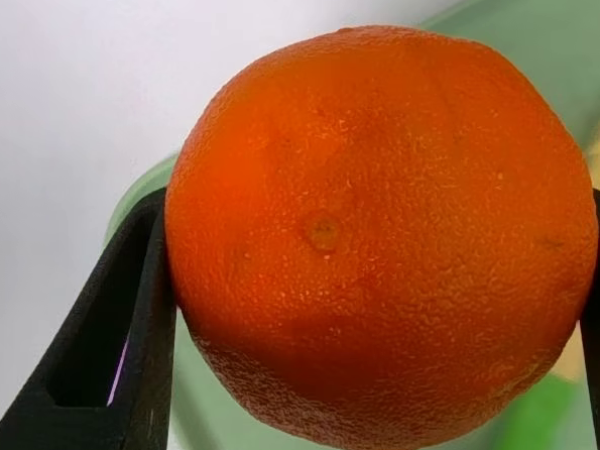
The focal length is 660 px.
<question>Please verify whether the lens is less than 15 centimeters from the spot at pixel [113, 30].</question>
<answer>No</answer>
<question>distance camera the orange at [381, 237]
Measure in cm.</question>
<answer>8.1 centimeters</answer>
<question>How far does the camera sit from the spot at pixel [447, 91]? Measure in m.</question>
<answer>0.090 meters</answer>
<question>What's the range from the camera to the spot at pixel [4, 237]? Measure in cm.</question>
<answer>23.7 centimeters</answer>
